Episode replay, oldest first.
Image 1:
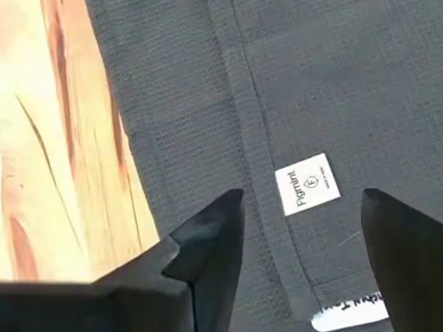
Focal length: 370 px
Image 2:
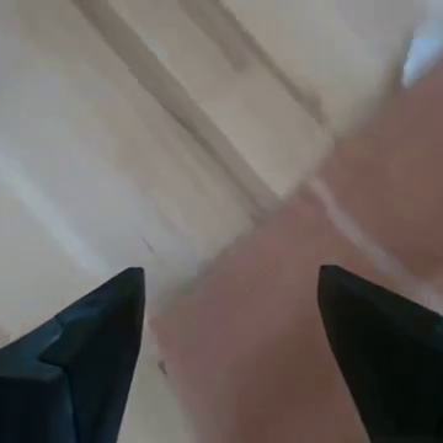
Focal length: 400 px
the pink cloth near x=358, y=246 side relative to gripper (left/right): Right.
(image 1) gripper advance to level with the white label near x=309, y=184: 8.9 cm.
